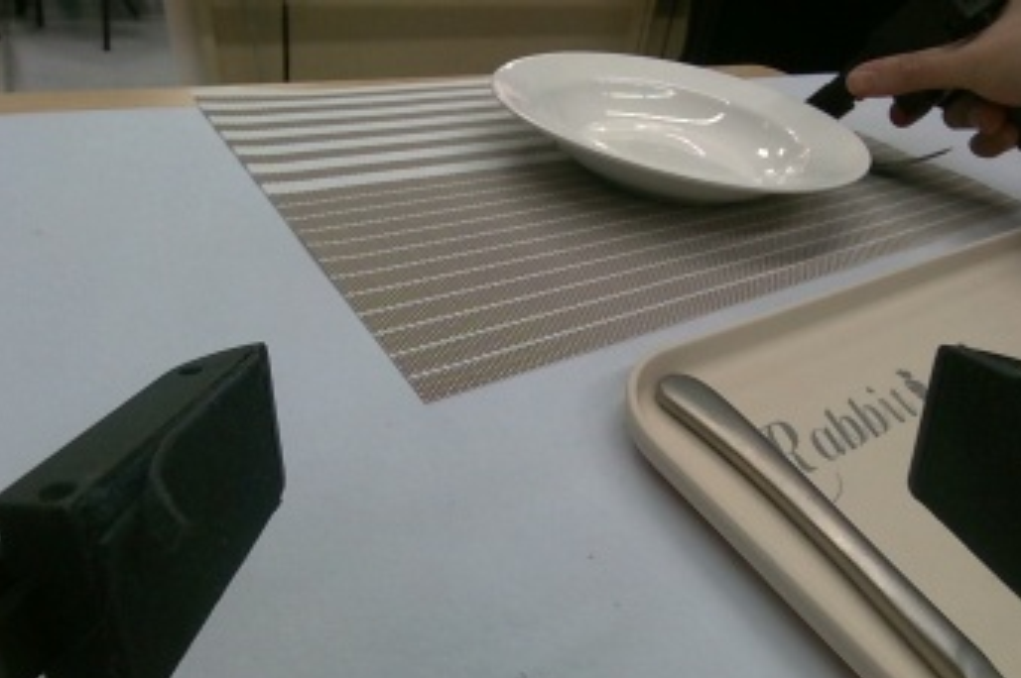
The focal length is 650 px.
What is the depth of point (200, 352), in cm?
20.5
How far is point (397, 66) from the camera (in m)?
1.592
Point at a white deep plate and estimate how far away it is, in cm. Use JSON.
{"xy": [692, 135], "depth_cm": 42.1}
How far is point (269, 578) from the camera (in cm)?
14.9
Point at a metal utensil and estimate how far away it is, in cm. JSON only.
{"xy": [692, 399], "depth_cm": 20.6}
